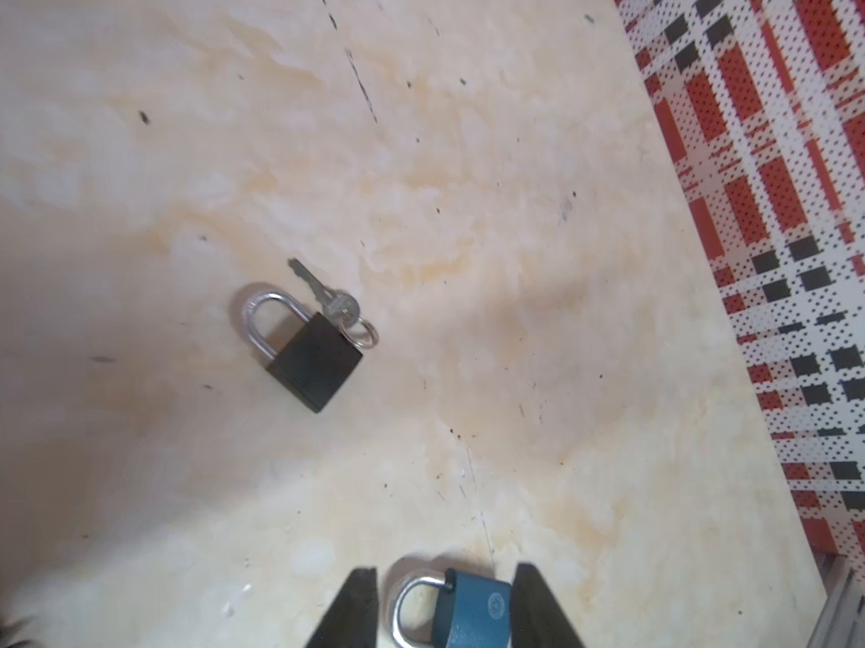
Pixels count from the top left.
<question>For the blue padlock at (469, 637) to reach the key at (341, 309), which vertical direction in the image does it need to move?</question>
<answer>up</answer>
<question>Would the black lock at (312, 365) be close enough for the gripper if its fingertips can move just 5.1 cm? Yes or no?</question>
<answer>no</answer>
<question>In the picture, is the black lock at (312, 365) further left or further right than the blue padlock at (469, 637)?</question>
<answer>left</answer>
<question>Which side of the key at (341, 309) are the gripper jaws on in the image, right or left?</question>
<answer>right</answer>
